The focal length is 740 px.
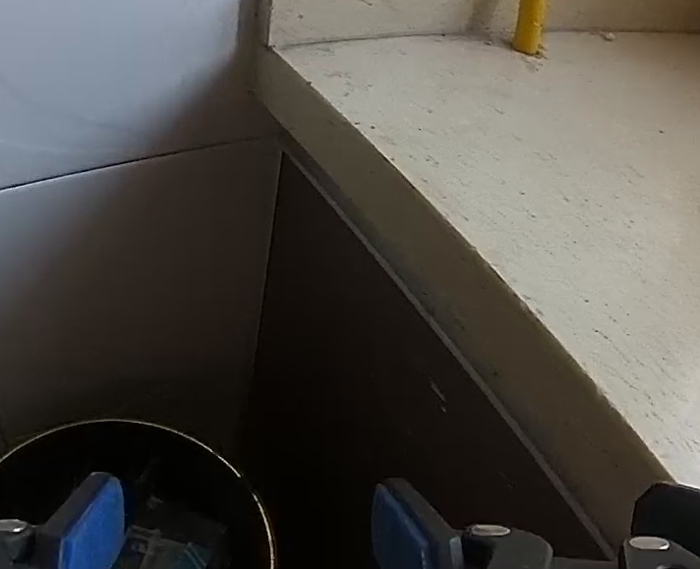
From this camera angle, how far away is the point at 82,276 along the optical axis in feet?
1.578

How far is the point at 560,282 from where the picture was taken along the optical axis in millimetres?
301

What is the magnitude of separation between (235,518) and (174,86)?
30.6 cm

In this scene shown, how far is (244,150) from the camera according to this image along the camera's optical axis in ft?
1.587

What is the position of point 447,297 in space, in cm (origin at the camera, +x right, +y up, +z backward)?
(4.4, -0.6, -32.9)

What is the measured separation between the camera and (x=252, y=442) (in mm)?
695

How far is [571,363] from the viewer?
0.267 metres

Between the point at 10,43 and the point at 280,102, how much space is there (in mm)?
160

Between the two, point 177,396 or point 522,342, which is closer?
point 522,342

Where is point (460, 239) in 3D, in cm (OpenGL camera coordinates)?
(4.7, 1.9, -31.1)

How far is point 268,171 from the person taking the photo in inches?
19.89

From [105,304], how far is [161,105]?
16.0 cm

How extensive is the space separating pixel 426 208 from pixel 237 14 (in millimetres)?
184

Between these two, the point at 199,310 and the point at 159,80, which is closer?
the point at 159,80

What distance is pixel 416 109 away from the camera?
392mm

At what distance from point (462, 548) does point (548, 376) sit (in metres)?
0.182

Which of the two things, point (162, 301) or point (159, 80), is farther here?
point (162, 301)

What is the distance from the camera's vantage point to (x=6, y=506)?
48.7cm

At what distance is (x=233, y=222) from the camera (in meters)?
0.521

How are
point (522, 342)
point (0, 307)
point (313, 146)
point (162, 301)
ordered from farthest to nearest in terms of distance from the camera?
point (162, 301)
point (0, 307)
point (313, 146)
point (522, 342)

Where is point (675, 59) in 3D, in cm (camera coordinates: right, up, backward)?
(28.0, 19.0, -55.9)

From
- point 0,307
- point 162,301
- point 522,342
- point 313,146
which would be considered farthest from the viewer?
point 162,301

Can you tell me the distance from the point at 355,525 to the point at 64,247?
290mm
